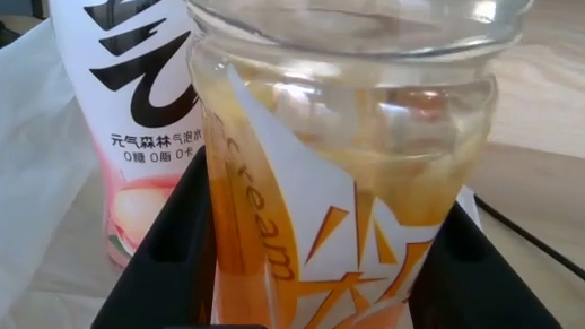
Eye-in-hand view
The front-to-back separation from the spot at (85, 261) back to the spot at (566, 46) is 15.2 centimeters.
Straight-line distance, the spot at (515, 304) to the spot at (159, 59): 11.9 centimeters.
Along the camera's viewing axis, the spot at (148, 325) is 6.5 centimeters out.
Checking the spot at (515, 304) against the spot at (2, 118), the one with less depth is the spot at (515, 304).
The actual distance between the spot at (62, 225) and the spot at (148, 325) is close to 17.6 centimeters.
